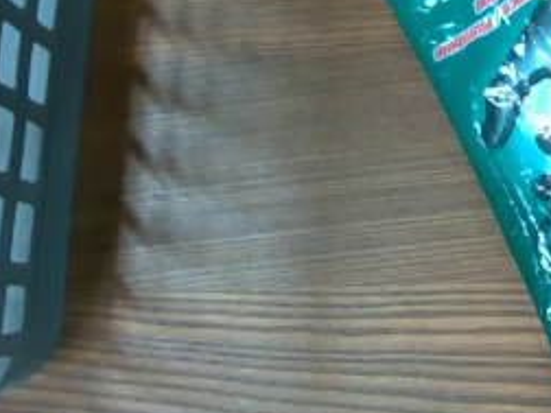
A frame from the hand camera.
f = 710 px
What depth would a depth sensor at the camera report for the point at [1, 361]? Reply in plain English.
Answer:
Looks like 332 mm.
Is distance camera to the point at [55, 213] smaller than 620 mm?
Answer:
yes
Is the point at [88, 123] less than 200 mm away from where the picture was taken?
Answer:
no
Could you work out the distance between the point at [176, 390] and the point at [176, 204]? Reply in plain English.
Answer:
My estimate is 91 mm.
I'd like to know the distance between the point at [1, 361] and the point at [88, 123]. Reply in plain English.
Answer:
~131 mm
